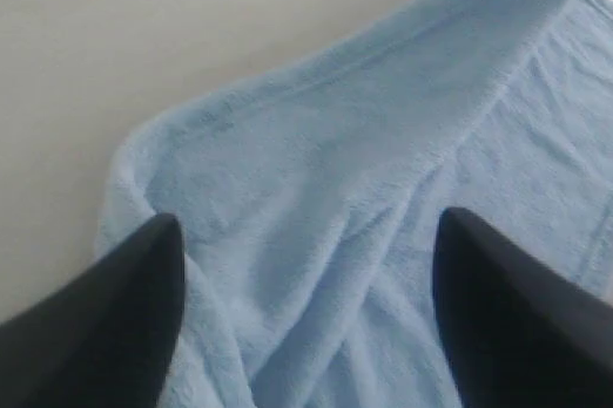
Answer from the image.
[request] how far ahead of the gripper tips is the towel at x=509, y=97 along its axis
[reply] about 30.0 cm
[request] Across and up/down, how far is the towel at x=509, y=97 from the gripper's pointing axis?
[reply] right 14.2 cm, then down 5.7 cm
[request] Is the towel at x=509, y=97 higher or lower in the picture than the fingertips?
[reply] higher
